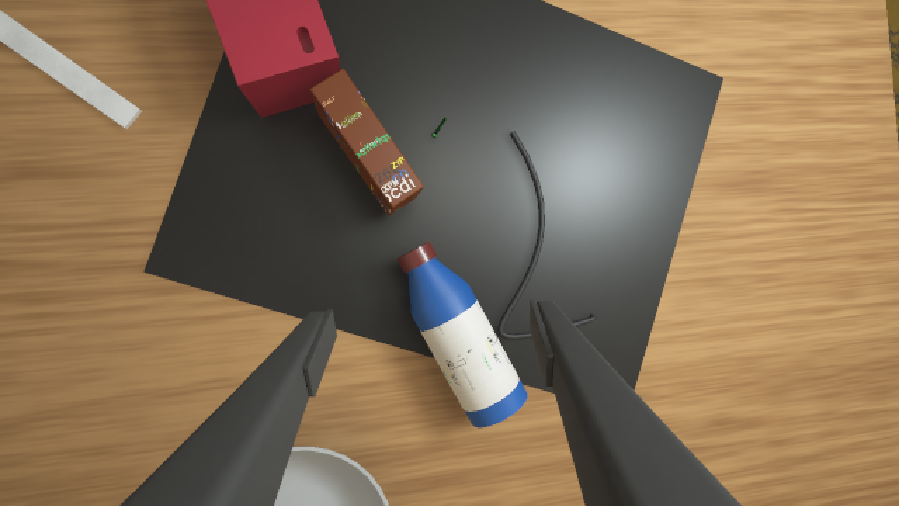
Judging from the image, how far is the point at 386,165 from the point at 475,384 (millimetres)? about 178 millimetres
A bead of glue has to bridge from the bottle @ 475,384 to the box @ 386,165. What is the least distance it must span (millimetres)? about 35 millimetres
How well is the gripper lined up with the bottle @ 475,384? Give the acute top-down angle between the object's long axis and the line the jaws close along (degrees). about 64°
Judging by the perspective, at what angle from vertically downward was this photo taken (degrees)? about 9°
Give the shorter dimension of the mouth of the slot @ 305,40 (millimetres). about 8 millimetres
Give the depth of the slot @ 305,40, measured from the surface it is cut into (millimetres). about 8 millimetres
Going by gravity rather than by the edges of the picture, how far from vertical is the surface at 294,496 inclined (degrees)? about 90°
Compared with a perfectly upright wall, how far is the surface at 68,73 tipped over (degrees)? about 90°
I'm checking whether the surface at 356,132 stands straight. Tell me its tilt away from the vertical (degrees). about 90°
